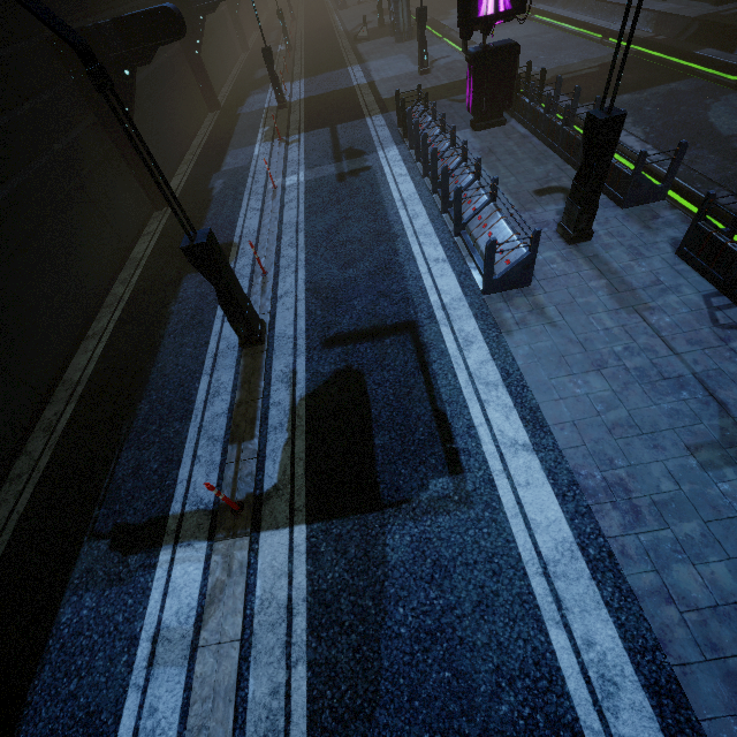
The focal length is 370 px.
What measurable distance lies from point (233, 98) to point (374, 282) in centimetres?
2213

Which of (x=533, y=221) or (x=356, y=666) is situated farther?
(x=533, y=221)

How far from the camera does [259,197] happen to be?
509 inches

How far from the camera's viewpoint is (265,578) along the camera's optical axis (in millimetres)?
5023

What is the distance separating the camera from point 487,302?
7.65 m

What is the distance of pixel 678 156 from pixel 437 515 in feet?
30.6

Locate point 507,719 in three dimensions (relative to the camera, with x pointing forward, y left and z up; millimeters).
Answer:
(3770, -1419, -3587)

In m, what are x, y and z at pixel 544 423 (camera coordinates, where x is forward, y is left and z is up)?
(5.74, -2.74, -0.85)

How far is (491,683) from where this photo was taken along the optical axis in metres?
3.96

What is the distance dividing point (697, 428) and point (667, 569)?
215 cm

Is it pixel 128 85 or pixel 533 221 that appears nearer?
pixel 533 221

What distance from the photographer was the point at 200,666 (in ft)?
14.7

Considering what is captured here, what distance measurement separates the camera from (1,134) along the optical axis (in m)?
8.12

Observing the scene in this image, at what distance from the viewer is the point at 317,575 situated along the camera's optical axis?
4.93 m

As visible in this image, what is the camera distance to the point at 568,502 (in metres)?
4.96

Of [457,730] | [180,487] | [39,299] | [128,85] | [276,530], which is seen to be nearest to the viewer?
[457,730]

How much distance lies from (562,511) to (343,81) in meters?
24.6

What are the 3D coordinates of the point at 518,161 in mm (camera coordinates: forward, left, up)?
(11281, -4601, 6328)

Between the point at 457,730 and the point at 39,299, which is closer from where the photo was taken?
the point at 457,730

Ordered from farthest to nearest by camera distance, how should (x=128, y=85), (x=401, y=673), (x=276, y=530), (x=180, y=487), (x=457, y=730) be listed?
(x=128, y=85) → (x=180, y=487) → (x=276, y=530) → (x=401, y=673) → (x=457, y=730)

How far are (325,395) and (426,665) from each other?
4167mm

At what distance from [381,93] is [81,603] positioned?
2176 cm

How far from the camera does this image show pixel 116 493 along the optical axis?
20.6ft
